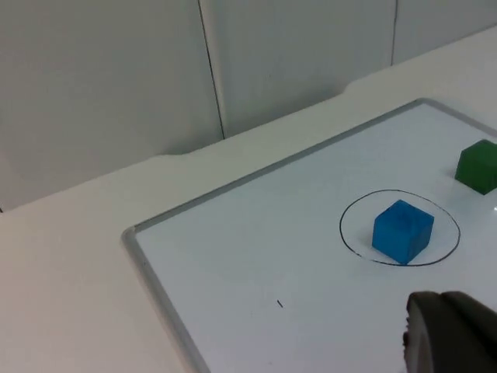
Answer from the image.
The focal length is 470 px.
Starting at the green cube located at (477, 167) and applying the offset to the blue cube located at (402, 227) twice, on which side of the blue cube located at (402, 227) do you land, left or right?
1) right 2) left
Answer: 2)
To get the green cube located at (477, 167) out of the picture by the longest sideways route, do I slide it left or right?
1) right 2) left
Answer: 2)
